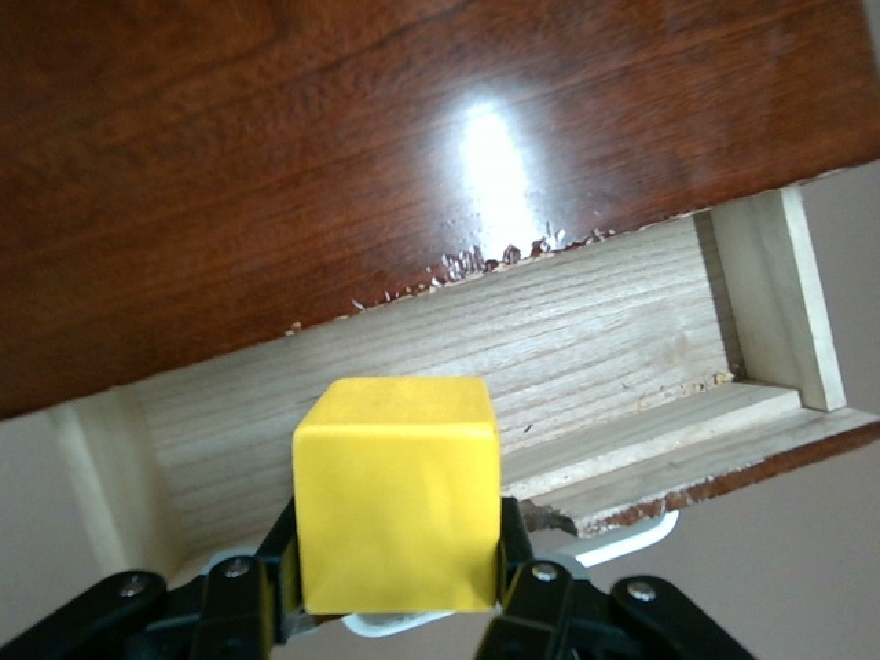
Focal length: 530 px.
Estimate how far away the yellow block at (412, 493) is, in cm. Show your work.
Actual size ≈ 5.1 cm
Edges: (295, 495), (500, 493)
Size in the image = sqrt((500 - 295)^2 + (495 - 493)^2) = 205 px
Distance = focal length * actual size / size in the image = 530 * 5.1 / 205 = 13.2 cm
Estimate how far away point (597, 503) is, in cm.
21.9
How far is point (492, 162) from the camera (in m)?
0.175
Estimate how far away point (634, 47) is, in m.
0.178
